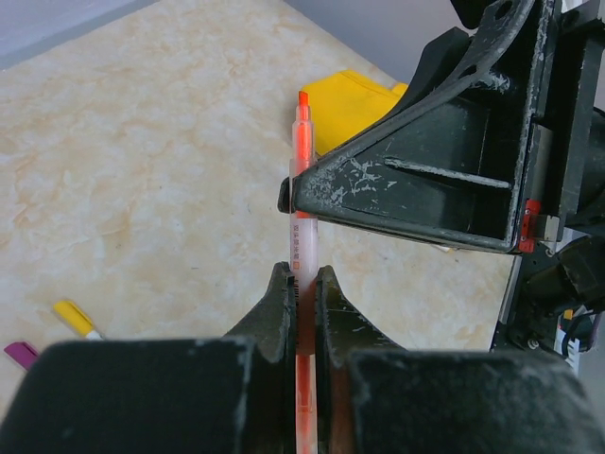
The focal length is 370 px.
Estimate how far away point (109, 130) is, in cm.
45.5
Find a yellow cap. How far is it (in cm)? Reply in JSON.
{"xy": [70, 312], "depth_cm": 34.2}
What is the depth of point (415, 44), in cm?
67.6
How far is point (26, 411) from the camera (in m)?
0.031
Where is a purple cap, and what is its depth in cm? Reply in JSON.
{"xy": [22, 352], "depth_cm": 31.7}
